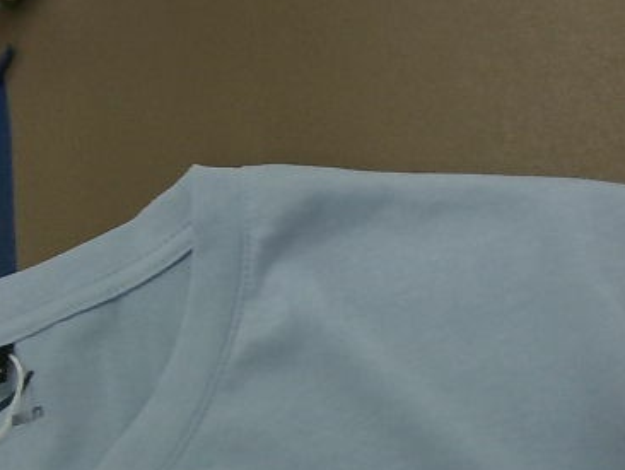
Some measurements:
Prompt: I'm trying to figure out how much farther back the spot at (333, 28) is than the spot at (463, 370). Any idea?
Response: Looks like 5.6 cm.

Prompt: Looking at this photo, what's the depth of the spot at (62, 235)?
Response: I'd estimate 27.5 cm.

Prompt: what is distance between the spot at (152, 240) and the spot at (463, 370)
Response: Just about 11.1 cm.

Prompt: Is the spot at (74, 385) or the spot at (123, 67) the nearer one?
Response: The nearer one is the spot at (74, 385).

Prompt: Depth reading at the spot at (366, 96)?
Response: It's roughly 26.2 cm from the lens.

Prompt: What is the true 3D distance from the spot at (333, 28) to the spot at (123, 67)?
Response: My estimate is 8.0 cm.

Prompt: At what distance from the camera does the spot at (152, 240) appear?
Response: Roughly 26.3 cm.

